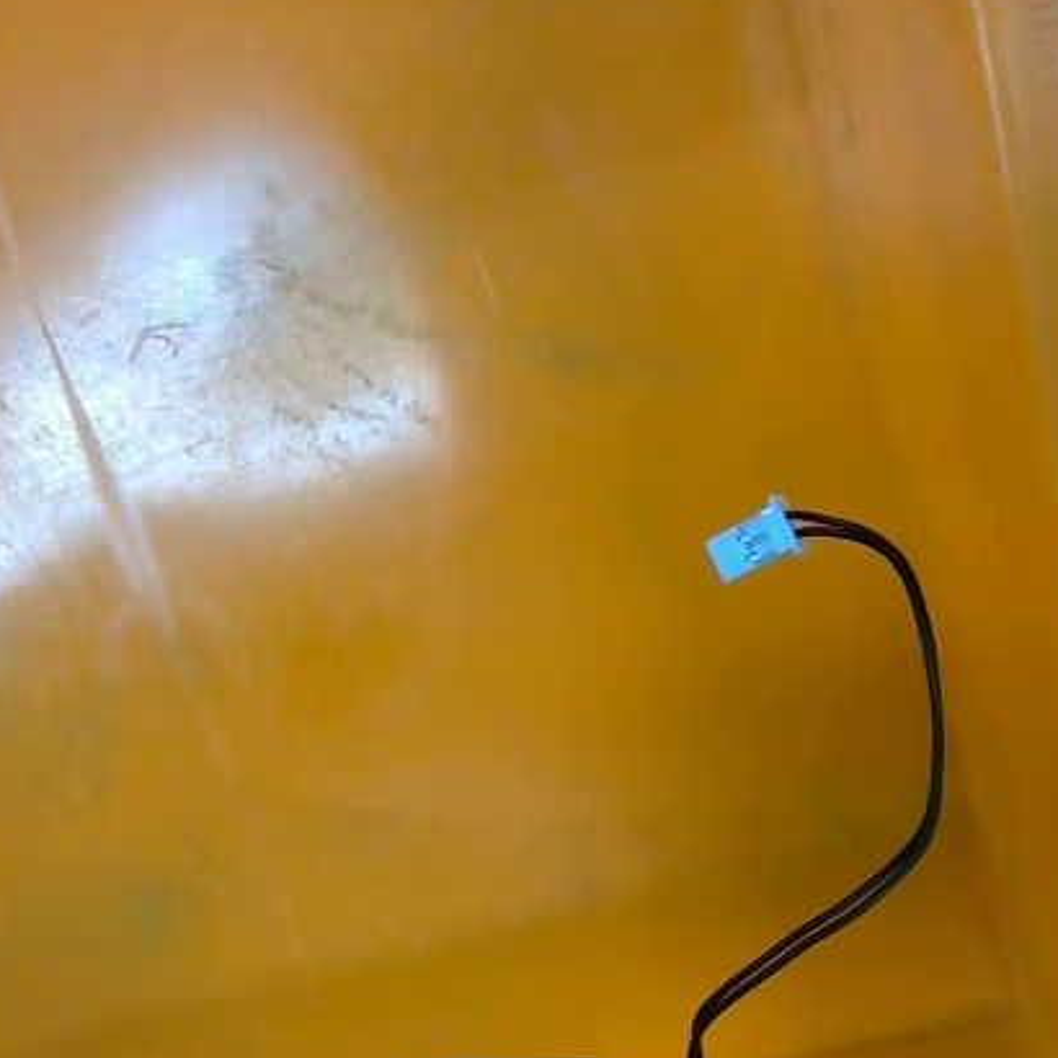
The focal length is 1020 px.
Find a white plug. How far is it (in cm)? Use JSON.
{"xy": [757, 540], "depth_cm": 20.2}
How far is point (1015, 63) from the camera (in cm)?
11.8
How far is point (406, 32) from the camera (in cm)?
18.0
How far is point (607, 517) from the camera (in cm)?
20.3
